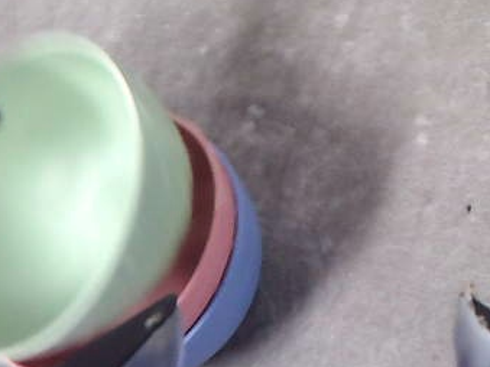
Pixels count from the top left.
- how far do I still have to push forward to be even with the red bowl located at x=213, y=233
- Approximately 14.8 centimetres
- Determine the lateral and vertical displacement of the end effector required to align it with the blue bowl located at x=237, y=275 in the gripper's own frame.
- Left: 3.9 centimetres, down: 8.4 centimetres
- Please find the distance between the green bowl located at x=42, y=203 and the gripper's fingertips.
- Approximately 23.4 centimetres
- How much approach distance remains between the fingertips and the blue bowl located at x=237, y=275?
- Approximately 16.6 centimetres
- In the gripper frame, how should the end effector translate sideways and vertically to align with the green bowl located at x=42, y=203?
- Left: 13.6 centimetres, down: 5.2 centimetres
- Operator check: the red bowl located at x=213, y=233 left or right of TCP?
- Left
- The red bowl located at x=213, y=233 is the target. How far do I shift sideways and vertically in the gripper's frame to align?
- Left: 4.7 centimetres, down: 5.3 centimetres
